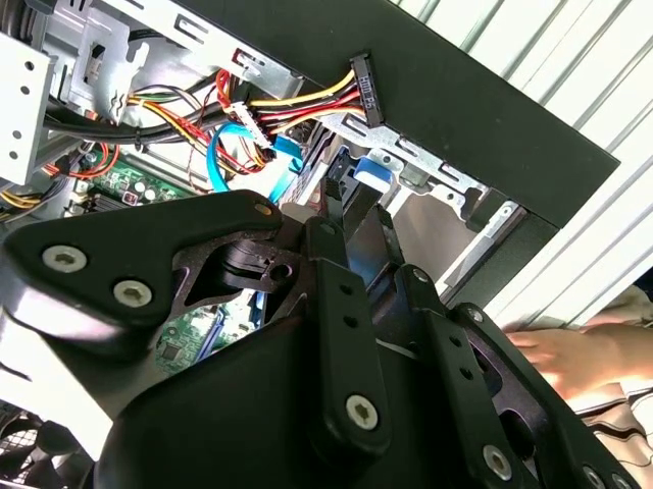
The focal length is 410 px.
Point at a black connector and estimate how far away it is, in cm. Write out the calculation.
Pixel: (364, 87)
Edge pixels: (359, 55), (374, 126)
Apparent size = √((374 - 359)² + (126 - 55)²) = 73 px
Real size ≈ 2.4 cm
Depth = focal length × real size / apparent size = 410 × 2.4 / 73 = 13.5 cm
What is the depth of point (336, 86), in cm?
14.2
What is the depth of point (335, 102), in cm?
14.7
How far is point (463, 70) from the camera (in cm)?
14.7
